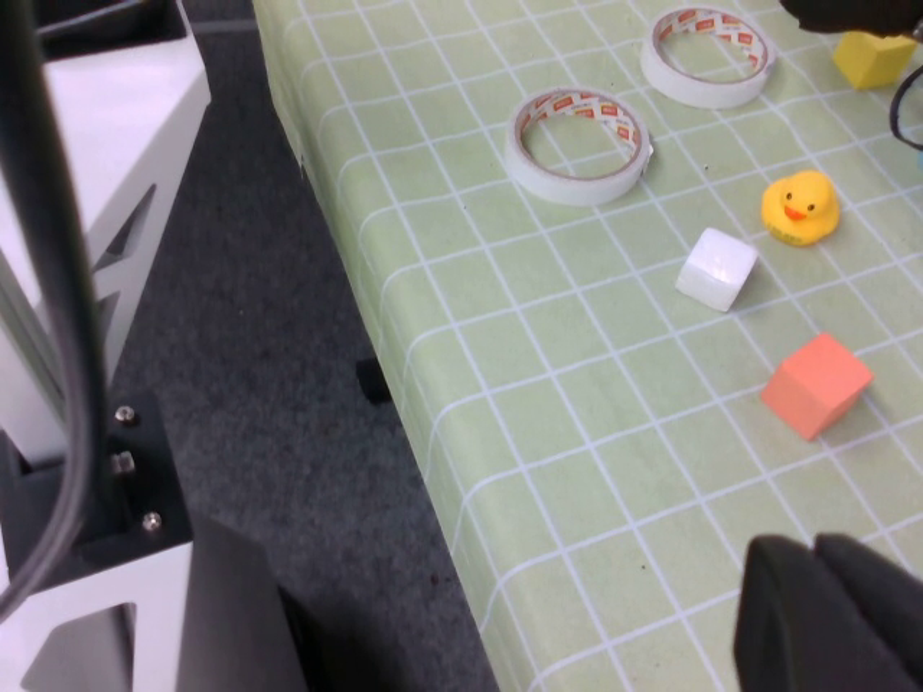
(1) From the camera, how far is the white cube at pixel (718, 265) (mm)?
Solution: 509 mm
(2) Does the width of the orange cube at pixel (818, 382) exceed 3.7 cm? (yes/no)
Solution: Yes
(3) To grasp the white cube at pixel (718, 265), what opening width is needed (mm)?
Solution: 33 mm
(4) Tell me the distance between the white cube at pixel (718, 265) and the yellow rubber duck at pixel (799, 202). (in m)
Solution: 0.072 m
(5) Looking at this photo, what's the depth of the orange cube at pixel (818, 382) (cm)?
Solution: 46.0 cm
